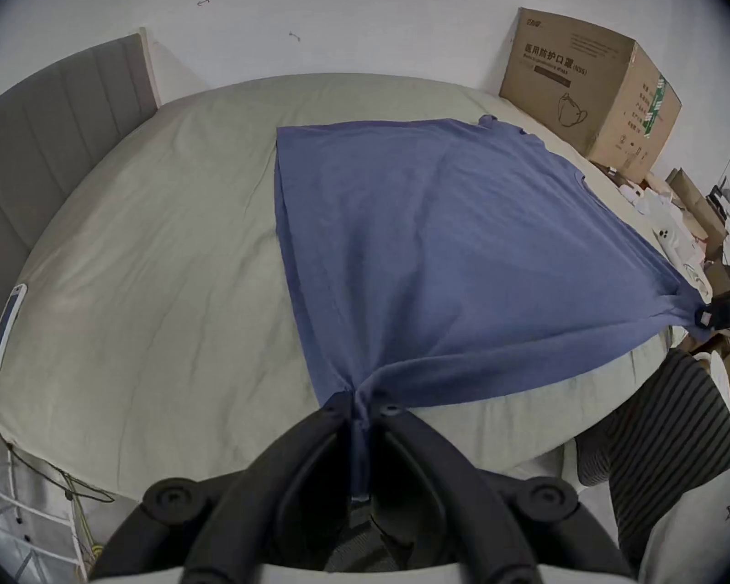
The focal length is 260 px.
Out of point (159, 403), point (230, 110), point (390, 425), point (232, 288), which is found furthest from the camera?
point (230, 110)

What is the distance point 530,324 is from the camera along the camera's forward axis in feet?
0.624

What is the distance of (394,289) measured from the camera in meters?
0.204

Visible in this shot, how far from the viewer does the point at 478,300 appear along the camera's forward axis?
0.203m

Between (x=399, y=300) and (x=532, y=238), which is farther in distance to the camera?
(x=532, y=238)

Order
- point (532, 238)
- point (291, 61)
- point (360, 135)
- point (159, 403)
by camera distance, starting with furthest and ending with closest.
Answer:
point (291, 61), point (360, 135), point (532, 238), point (159, 403)

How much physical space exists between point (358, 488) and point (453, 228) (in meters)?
0.239

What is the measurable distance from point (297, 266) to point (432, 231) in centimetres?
13.3

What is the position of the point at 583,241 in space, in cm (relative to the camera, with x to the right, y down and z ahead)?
(29.1, -6.5, 26.2)

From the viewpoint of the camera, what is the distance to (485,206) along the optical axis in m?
0.278

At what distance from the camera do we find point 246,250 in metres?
0.232

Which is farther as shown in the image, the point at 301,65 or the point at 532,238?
the point at 301,65

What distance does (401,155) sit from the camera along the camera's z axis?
331 millimetres

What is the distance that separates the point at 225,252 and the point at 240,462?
7.37 inches

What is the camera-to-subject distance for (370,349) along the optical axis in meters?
0.171

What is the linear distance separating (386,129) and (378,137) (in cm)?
3.9

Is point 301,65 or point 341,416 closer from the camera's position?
point 341,416

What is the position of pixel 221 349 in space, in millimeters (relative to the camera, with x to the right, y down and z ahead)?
(-110, 45, 177)

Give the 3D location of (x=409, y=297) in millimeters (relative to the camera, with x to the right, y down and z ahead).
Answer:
(34, 4, 200)

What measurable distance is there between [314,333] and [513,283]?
18.0 cm

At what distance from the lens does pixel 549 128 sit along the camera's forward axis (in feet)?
2.269

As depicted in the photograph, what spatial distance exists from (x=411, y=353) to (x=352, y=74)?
104.9 centimetres

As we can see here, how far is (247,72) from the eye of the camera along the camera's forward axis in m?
0.693
